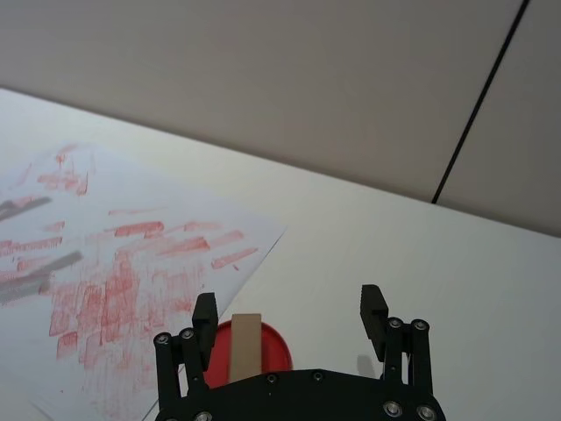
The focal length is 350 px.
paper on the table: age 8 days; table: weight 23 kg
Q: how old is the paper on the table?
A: the paper is 8 days old.
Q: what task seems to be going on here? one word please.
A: stamping
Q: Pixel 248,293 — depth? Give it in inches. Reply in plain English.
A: It's roughly 11.0 inches from the lens.
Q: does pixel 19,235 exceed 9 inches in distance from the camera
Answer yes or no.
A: yes
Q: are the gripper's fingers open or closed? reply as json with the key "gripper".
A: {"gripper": "open"}
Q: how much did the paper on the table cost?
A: i can't tell what the paper cost from a photo.
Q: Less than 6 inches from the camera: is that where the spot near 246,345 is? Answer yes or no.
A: no
